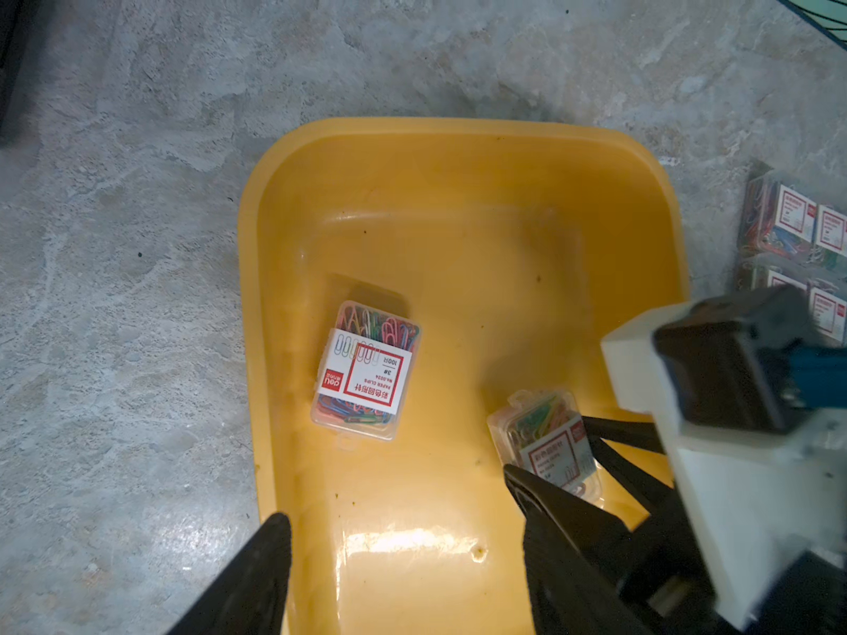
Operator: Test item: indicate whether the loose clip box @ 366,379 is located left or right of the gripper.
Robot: Left, judging by the image.
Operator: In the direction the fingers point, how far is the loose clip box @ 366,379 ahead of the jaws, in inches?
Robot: It's 4.2 inches.
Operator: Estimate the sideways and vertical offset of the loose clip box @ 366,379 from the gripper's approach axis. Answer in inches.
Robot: The gripper should go 0.9 inches left and 1.2 inches down.
